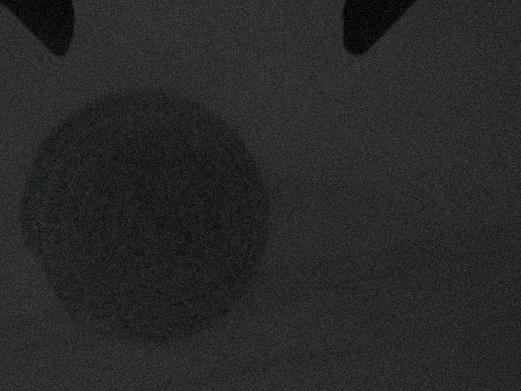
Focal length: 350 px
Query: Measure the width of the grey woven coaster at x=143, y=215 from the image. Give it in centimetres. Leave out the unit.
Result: 10.8
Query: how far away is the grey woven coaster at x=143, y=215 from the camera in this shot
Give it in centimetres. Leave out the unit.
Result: 15.9
